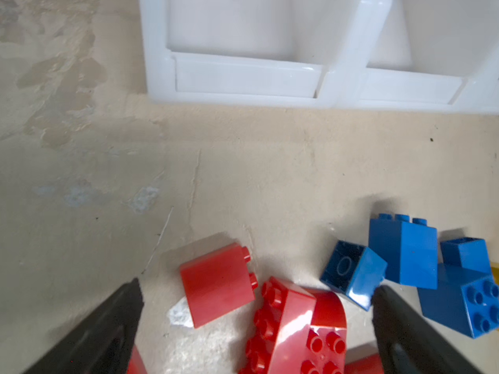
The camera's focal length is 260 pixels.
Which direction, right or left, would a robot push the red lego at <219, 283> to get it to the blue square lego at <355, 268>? right
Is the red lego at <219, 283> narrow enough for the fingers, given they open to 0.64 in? no
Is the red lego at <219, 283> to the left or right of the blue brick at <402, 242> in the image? left
